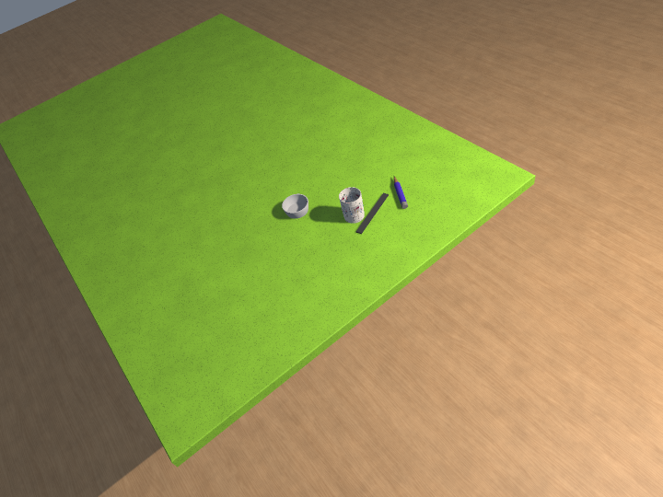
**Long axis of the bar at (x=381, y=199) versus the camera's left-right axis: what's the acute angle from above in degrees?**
59°.

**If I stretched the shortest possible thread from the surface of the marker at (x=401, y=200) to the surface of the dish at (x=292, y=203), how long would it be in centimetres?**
21.2 cm.

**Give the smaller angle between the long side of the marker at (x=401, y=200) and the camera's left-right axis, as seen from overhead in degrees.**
81°.

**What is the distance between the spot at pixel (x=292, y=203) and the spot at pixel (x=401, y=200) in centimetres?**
27.3 cm.

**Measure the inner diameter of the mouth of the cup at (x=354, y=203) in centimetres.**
4.9 cm.

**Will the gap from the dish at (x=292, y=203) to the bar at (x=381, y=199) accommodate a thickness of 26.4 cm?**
No.

